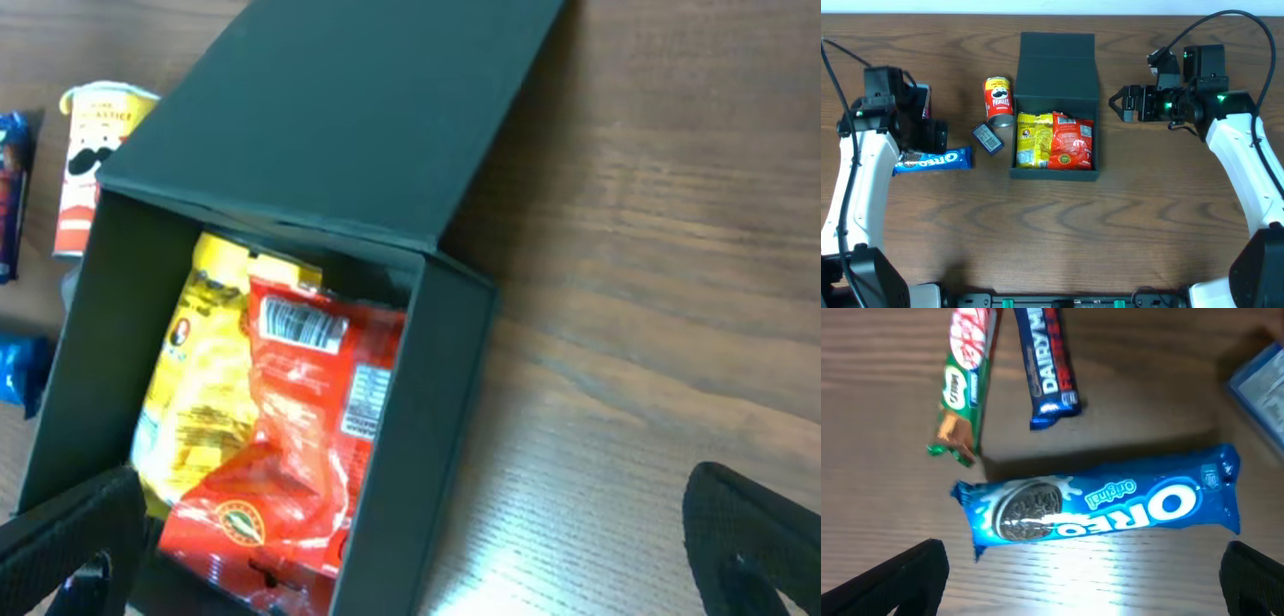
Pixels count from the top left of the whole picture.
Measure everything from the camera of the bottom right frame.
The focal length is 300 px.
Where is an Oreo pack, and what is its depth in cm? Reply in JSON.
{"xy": [1100, 506], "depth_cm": 18.2}
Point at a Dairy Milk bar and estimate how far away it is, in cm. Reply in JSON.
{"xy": [1051, 353], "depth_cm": 19.8}
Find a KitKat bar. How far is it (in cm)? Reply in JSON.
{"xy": [966, 368], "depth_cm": 20.3}
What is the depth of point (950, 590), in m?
0.247
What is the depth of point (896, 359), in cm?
22.7
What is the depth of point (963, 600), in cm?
24.6
